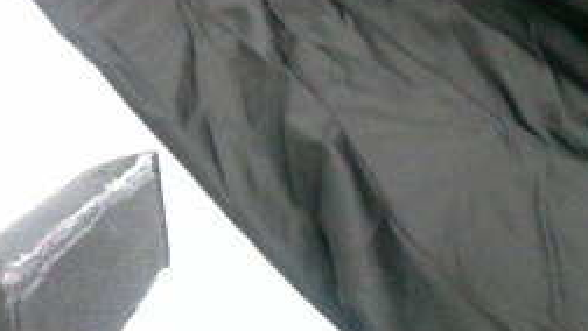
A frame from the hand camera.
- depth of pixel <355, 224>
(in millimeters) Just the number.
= 158
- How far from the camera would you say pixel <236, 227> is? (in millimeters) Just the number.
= 160
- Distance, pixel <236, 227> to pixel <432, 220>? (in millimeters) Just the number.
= 63
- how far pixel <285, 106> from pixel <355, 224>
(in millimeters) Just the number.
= 51
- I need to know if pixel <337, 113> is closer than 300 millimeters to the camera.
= Yep.
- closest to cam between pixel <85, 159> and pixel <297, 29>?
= pixel <85, 159>
